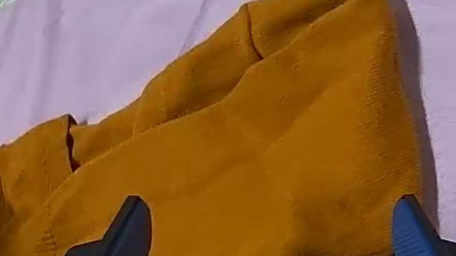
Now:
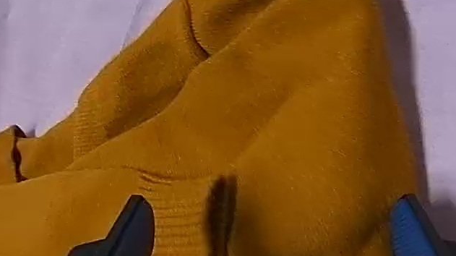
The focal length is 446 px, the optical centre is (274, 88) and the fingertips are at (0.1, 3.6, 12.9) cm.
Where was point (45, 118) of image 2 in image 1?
[100, 109]
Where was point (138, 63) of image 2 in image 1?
[203, 60]
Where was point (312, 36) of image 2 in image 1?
[345, 45]
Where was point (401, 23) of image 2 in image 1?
[413, 43]
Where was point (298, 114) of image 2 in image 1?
[331, 101]
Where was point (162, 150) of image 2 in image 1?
[215, 132]
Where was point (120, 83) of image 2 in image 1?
[185, 75]
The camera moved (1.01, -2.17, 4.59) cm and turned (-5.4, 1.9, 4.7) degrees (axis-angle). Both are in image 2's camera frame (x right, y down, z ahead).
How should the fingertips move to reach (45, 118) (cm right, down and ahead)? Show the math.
In image 1: (100, 109)
Lens distortion: too large to triangulate
Depth ~ 26.7 cm
Right of the camera ~ -15.1 cm
Down from the camera ~ 1.9 cm
Offset = (right, down, depth) - fingertips = (-15.1, 1.9, 26.7) - (0.1, 3.6, 12.9) = (-15.2, -1.7, 13.8) cm
Would the fingertips close on that exact spot? no
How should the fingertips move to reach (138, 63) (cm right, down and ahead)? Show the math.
In image 1: (203, 60)
Lens distortion: too large to triangulate
Depth ~ 18.2 cm
Right of the camera ~ -5.7 cm
Down from the camera ~ -1.1 cm
Offset = (right, down, depth) - fingertips = (-5.7, -1.1, 18.2) - (0.1, 3.6, 12.9) = (-5.8, -4.7, 5.3) cm
Would the fingertips close on that exact spot? no
